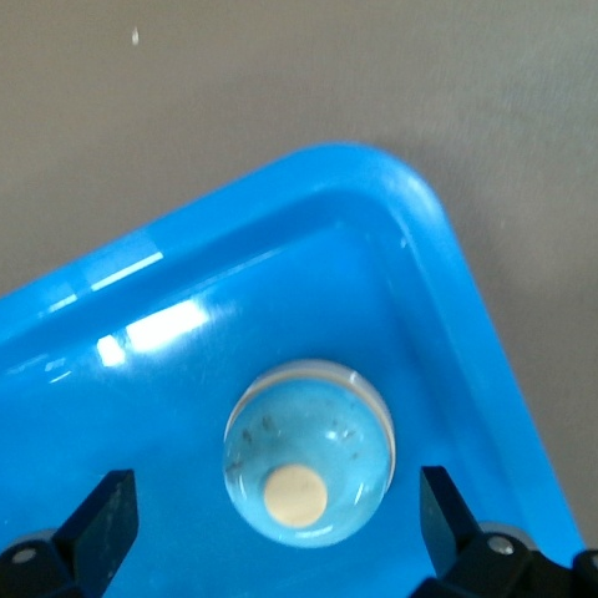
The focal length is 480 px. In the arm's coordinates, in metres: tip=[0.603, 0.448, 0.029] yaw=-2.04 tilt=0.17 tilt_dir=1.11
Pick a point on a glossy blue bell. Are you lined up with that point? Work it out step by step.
Glossy blue bell: pixel (308, 454)
Spot straight below the gripper: (277, 476)
Offset right in the picture: about 0.012 m
Offset up in the picture: about 0.013 m
Picture right, in the arm's axes = (cos(yaw), sin(yaw)) = (cos(-2.04), sin(-2.04)) = (-0.452, -0.892)
Picture up, in the arm's axes = (-sin(yaw), cos(yaw)) = (0.892, -0.452)
Move = offset right * picture right + offset up * picture up = 0.012 * (-0.452, -0.892) + 0.013 * (0.892, -0.452) = (0.006, -0.017) m
Target = tip + move = (0.603, 0.448) + (0.006, -0.017) = (0.609, 0.431) m
Distance to move = sqrt(0.006^2 + (-0.017)^2) = 0.018 m
Lined up (within 0.02 m)? 0.018 < 0.02, so yes
